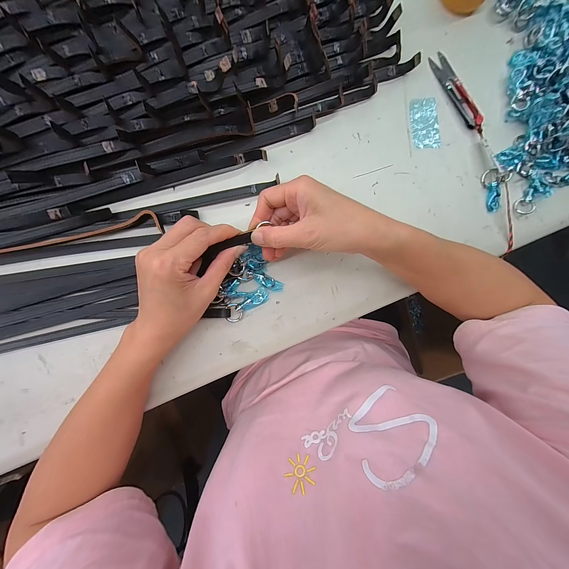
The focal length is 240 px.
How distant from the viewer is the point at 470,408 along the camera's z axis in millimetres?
225

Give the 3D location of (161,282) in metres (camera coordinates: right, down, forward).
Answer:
(-0.104, -0.002, 0.203)

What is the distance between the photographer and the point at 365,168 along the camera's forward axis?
1.005 ft

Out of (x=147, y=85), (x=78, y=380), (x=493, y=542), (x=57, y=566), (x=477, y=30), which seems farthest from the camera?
(x=477, y=30)

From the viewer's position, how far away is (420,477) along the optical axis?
0.187 meters

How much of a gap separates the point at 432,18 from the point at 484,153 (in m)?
0.185

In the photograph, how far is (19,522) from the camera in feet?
0.720

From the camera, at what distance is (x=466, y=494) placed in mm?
170

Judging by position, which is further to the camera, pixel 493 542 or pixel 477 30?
pixel 477 30

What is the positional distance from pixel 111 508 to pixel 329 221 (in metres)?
0.339

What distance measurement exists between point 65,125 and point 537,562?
1.627 ft

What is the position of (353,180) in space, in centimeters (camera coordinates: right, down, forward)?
(8.8, -13.3, 30.6)

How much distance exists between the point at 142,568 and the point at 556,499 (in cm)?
31.2

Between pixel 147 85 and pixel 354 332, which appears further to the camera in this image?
pixel 354 332

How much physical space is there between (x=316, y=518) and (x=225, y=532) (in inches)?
3.15

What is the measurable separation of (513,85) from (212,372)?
53.5 cm

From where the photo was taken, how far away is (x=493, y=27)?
1.049ft

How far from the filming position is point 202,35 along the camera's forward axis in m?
0.265

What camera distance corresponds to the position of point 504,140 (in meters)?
0.324

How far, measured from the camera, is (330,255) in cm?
30.3

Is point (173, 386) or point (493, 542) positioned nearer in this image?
point (493, 542)

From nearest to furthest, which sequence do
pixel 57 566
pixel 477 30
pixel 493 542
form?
1. pixel 493 542
2. pixel 57 566
3. pixel 477 30

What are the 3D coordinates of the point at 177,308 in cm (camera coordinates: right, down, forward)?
(-9.9, 2.2, 22.2)
